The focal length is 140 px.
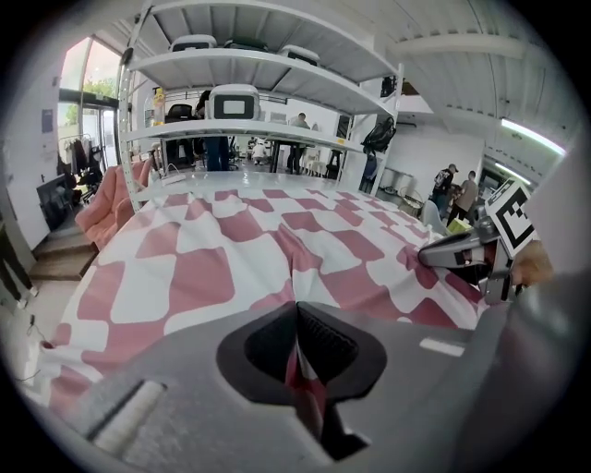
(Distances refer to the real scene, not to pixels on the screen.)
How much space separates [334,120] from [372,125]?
2.347 meters

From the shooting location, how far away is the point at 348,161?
5.144 ft

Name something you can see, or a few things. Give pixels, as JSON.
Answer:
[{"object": "cloth", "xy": [240, 249]}]

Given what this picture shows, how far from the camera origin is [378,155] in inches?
40.96

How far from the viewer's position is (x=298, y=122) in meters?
3.109

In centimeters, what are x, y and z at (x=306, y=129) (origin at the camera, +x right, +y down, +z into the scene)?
(7.2, -65.3, 75.2)

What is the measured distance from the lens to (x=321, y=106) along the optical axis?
118.3 centimetres

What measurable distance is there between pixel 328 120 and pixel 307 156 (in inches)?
45.94

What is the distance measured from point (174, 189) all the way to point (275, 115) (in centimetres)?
699.6

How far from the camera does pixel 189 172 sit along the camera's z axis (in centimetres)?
107.5

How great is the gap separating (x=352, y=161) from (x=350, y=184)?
0.972ft

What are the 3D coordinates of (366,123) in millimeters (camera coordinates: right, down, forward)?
(833, -1293, 1265)

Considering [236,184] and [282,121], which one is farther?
[282,121]

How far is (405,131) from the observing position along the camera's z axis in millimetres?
3152

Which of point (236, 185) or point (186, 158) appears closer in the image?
point (236, 185)

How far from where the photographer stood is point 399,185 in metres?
3.839

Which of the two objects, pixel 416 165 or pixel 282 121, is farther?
pixel 282 121

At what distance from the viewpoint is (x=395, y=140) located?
3554 millimetres
